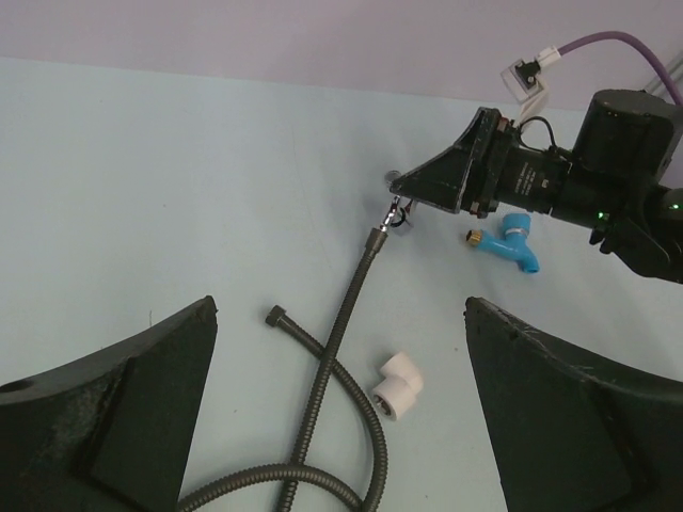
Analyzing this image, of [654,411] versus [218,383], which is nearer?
[654,411]

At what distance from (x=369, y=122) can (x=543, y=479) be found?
0.622m

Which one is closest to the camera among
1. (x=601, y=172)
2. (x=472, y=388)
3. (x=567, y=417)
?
(x=567, y=417)

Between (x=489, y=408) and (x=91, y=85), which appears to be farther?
(x=91, y=85)

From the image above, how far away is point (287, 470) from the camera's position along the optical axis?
363 millimetres

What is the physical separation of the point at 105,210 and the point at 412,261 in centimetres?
37.1

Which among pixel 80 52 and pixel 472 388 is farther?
pixel 80 52

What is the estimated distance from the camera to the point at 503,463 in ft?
0.387

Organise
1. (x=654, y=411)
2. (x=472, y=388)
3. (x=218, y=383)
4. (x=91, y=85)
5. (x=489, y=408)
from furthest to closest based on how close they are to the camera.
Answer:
(x=91, y=85)
(x=472, y=388)
(x=218, y=383)
(x=489, y=408)
(x=654, y=411)

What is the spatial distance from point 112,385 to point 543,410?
0.094 metres

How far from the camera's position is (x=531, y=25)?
2.122ft

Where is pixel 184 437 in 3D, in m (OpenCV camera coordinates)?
(-0.049, 0.054, 0.126)

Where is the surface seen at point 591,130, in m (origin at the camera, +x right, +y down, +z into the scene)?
(0.204, -0.107, 0.342)

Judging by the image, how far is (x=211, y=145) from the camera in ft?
1.815

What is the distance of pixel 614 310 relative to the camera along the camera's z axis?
1.936 ft

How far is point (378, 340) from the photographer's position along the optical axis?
1.553ft

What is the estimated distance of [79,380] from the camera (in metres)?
0.078

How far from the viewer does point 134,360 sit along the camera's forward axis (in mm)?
94

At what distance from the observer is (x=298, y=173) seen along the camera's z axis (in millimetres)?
569

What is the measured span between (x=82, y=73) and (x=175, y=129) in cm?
15.2

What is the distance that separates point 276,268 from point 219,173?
0.504 feet

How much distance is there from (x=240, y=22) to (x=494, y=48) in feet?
1.318

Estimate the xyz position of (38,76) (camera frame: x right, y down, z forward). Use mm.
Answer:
(-397, -237, 535)
